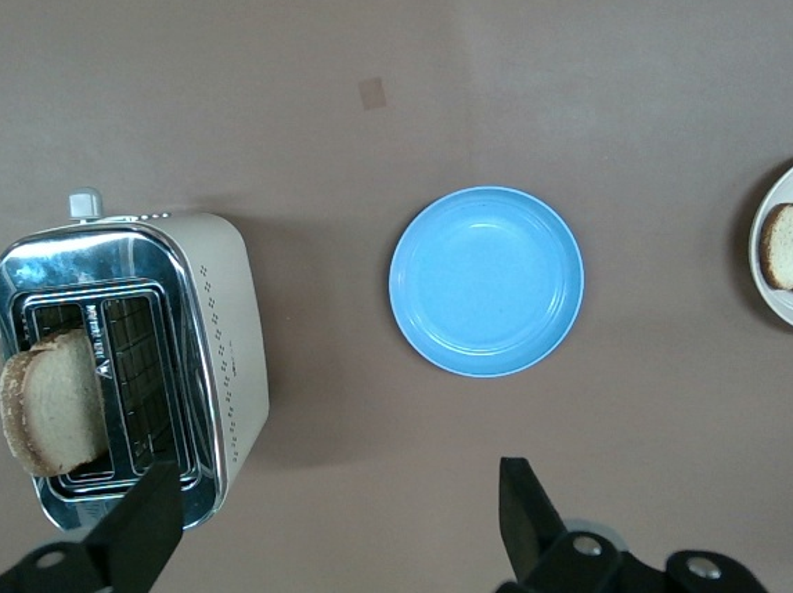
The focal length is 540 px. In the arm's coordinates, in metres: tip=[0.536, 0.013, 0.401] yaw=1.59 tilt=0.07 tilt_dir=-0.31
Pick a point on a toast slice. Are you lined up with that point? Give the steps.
Toast slice: pixel (49, 389)
Spot straight below the gripper: (377, 264)
Error right in the picture ≈ -0.229 m
Error up in the picture ≈ -0.053 m
Picture right, in the arm's axes = (cos(yaw), sin(yaw)) = (cos(1.59), sin(1.59)) = (-0.019, 1.000)
Picture up, in the arm's axes = (-sin(yaw), cos(yaw)) = (-1.000, -0.019)
Move = error right × picture right + error up × picture up = -0.229 × (-0.019, 1.000) + (-0.053) × (-1.000, -0.019) = (0.057, -0.228) m
New position = tip + move = (0.536, 0.013) + (0.057, -0.228) = (0.593, -0.215) m
Distance to move = √(0.057² + (-0.228)²) = 0.235 m
Lined up (within 0.02 m)? 0.235 ≥ 0.02, so no
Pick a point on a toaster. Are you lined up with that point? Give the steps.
Toaster: pixel (157, 288)
Spot straight below the gripper: (377, 264)
Error right in the picture ≈ -0.156 m
Error up in the picture ≈ 0.014 m, ignoring height (the point only appears below the landing spot because of the viewpoint)
Picture right, in the arm's axes = (cos(yaw), sin(yaw)) = (cos(1.59), sin(1.59)) = (-0.019, 1.000)
Picture up, in the arm's axes = (-sin(yaw), cos(yaw)) = (-1.000, -0.019)
Move = error right × picture right + error up × picture up = -0.156 × (-0.019, 1.000) + 0.014 × (-1.000, -0.019) = (-0.011, -0.156) m
New position = tip + move = (0.536, 0.013) + (-0.011, -0.156) = (0.525, -0.143) m
Distance to move = √((-0.011)² + (-0.156)²) = 0.156 m
Lined up (within 0.02 m)? 0.156 ≥ 0.02, so no
